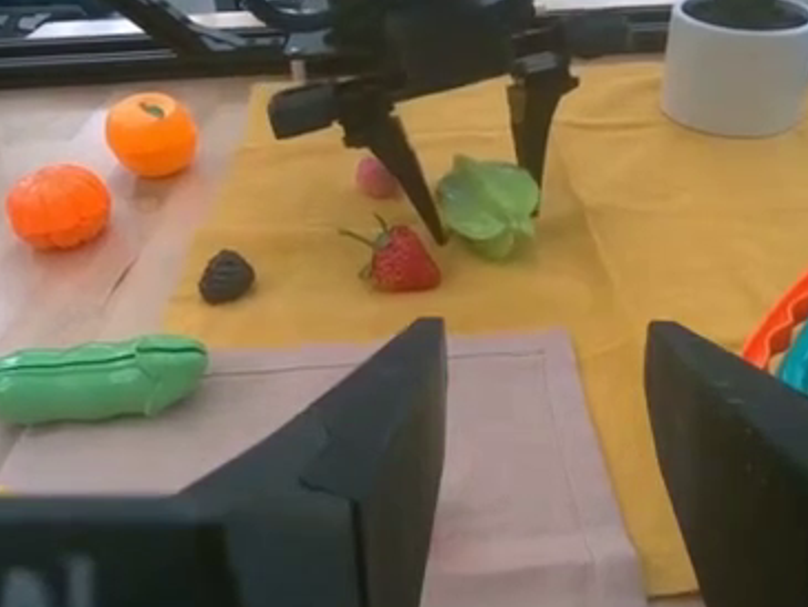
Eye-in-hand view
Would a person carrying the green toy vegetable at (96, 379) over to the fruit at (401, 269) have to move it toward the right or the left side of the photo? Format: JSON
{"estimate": "right"}
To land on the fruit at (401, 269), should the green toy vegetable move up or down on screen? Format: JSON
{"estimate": "up"}
